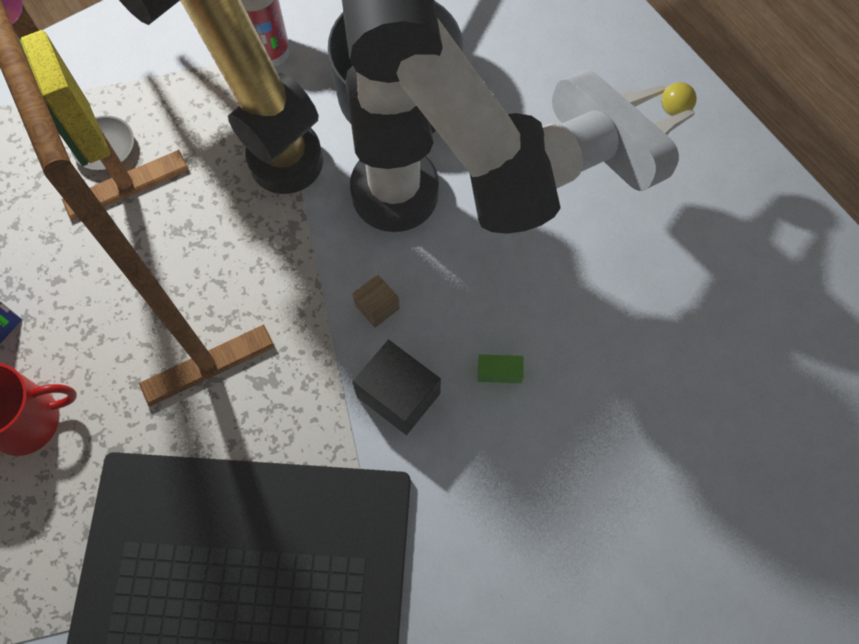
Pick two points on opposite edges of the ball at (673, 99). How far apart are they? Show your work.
Real size ≈ 3.8 cm
Opposite edges: (662, 103), (695, 92)
Size in pixels = √((695 - 662)² + (103 - 92)²) = 35 px
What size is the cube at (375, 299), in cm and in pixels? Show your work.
Real size ≈ 4.9 cm
Opposite edges: (363, 285), (389, 316)
Size in pixels = √((389 - 363)² + (316 - 285)²) = 40 px
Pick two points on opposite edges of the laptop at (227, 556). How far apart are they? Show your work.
Real size ≈ 34.8 cm
Opposite edges: (86, 547), (404, 568)
Size in pixels = √((404 - 86)² + (568 - 547)²) = 319 px
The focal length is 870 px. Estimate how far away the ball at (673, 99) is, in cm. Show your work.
Distance = focal length × real size / size in pixels = 870 × 3.8 / 35 = 94.5 cm
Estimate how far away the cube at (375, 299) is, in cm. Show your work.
Distance = focal length × real size / size in pixels = 870 × 4.9 / 40 = 106.6 cm
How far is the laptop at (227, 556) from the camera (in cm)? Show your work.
Distance = focal length × real size / size in pixels = 870 × 34.8 / 319 = 94.9 cm
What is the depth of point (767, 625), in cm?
93.3
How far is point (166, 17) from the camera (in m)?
1.225
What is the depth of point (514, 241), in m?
1.098
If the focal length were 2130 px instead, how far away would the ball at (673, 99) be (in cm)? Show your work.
Distance = focal length × real size / size in pixels = 2130 × 3.8 / 35 = 231.3 cm
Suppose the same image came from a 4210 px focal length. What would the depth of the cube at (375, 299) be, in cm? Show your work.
Distance = focal length × real size / size in pixels = 4210 × 4.9 / 40 = 515.7 cm
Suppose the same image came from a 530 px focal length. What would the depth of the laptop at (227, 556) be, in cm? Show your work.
Distance = focal length × real size / size in pixels = 530 × 34.8 / 319 = 57.8 cm
